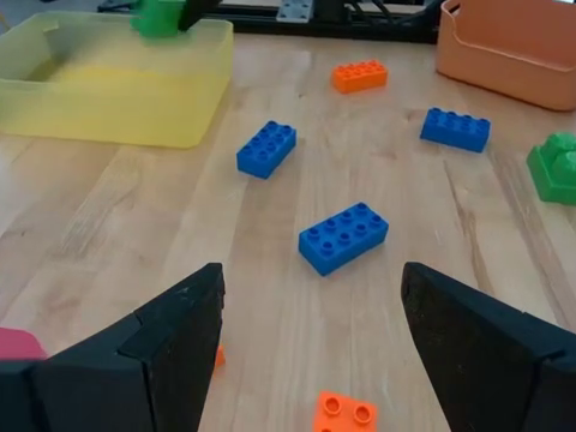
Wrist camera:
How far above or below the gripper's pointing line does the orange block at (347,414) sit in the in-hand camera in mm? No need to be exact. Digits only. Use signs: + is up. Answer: -110
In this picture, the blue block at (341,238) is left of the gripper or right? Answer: right
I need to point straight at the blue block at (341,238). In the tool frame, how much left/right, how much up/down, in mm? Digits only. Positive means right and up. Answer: [37, -56]
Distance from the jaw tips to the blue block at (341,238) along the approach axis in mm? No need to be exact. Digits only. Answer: 173
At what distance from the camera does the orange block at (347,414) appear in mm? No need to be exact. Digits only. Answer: 203
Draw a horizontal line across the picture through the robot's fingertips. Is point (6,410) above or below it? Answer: below
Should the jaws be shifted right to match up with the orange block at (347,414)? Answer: yes
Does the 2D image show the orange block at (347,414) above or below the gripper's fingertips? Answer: below
